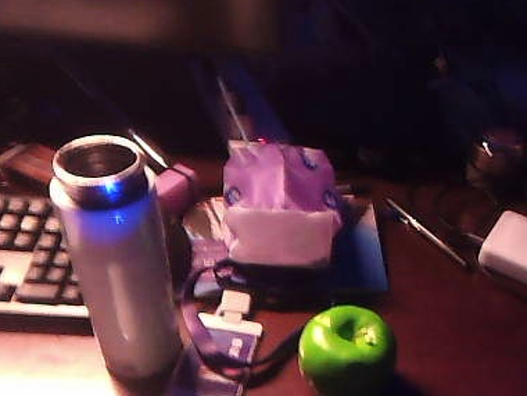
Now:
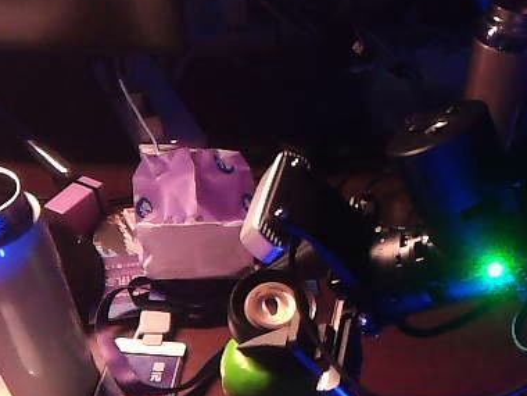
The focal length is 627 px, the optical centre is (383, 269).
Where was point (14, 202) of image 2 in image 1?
[132, 170]
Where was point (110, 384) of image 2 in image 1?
[192, 353]
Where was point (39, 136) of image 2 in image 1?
[138, 126]
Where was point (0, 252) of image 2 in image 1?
[116, 214]
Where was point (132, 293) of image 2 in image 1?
[216, 274]
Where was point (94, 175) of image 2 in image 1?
[188, 164]
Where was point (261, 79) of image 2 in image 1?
[343, 89]
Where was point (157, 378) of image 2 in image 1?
[235, 353]
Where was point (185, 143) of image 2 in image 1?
[274, 140]
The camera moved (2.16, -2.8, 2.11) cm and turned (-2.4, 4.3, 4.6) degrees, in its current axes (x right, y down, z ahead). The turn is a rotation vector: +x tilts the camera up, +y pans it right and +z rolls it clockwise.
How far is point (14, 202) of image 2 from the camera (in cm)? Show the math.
In image 1: (132, 170)
Lens distortion: small
Without the rotation = (132, 170) rotated by (2.4, -4.3, -4.6) degrees = (65, 162)
Shift in x = 65 - 14 = 51 px
Pixels from centre = 65 - 383 = -318 px
Depth = (focal length * move right - pixels from centre * move ahead) / shift = (627 * 2.16 - (-318) * 2.11) / 51 = (1354.32 - (-670.98)) / 51 = 2025.3 / 51 = 39.7 cm
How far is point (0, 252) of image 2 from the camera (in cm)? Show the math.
In image 1: (116, 214)
Lens distortion: small
Without the rotation = (116, 214) rotated by (2.4, -4.3, -4.6) degrees = (52, 209)
Shift in x = 52 - 0 = 52 px
Pixels from centre = 52 - 383 = -331 px
Depth = (focal length * move right - pixels from centre * move ahead) / shift = (627 * 2.16 - (-331) * 2.11) / 52 = (1354.32 - (-698.41)) / 52 = 2052.73 / 52 = 39.5 cm
